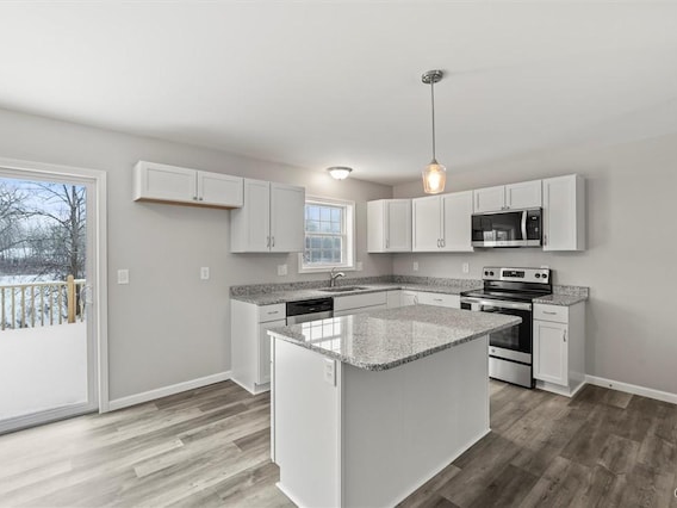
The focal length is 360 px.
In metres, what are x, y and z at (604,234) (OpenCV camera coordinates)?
(2.70, -0.20, 3.62)

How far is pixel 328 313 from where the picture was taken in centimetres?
400

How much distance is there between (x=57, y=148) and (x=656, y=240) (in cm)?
531

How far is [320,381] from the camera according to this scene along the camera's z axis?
181 cm

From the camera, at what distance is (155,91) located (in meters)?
2.44

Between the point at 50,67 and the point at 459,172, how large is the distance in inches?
168

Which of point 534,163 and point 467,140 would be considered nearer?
point 467,140

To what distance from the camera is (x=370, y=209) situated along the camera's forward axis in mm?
5305

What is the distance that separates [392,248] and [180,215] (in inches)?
111

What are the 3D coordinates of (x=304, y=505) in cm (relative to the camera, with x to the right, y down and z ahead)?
(-18, 134, 192)

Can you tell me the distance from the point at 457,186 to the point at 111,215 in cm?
404

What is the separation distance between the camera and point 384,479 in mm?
1907

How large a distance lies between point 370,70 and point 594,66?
132 centimetres

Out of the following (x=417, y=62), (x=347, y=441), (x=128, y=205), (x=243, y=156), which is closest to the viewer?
(x=347, y=441)

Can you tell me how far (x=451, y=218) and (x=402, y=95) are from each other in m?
2.41

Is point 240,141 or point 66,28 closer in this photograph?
point 66,28

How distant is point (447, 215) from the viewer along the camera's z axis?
465cm

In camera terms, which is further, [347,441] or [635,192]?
[635,192]

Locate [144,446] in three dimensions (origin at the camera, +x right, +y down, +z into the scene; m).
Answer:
(-1.37, 1.36, 2.55)

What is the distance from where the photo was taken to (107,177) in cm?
316

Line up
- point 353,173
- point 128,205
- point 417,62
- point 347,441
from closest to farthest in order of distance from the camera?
point 347,441 → point 417,62 → point 128,205 → point 353,173

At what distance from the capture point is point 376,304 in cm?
457
